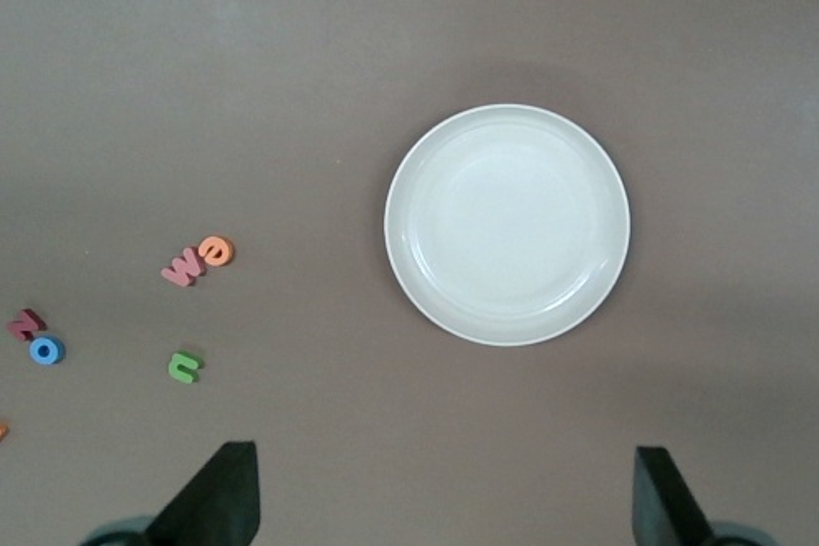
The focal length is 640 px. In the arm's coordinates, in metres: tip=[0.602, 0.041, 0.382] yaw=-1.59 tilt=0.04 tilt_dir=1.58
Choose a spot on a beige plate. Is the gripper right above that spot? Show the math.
Beige plate: pixel (507, 227)
Where the gripper would land: (493, 245)
Offset right in the picture ~ 0.011 m
Offset up in the picture ~ 0.015 m
Picture right, in the arm's axes = (cos(yaw), sin(yaw)) = (cos(-1.59), sin(-1.59)) = (-0.019, -1.000)
Picture up, in the arm's axes = (-sin(yaw), cos(yaw)) = (1.000, -0.019)
Move = offset right * picture right + offset up * picture up = 0.011 * (-0.019, -1.000) + 0.015 * (1.000, -0.019) = (0.015, -0.011) m
Goal = tip + move = (0.602, 0.041) + (0.015, -0.011) = (0.617, 0.030) m
Distance to move = sqrt(0.015**2 + (-0.011)**2) = 0.019 m
Lined up (within 0.02 m)? 0.019 < 0.02, so yes
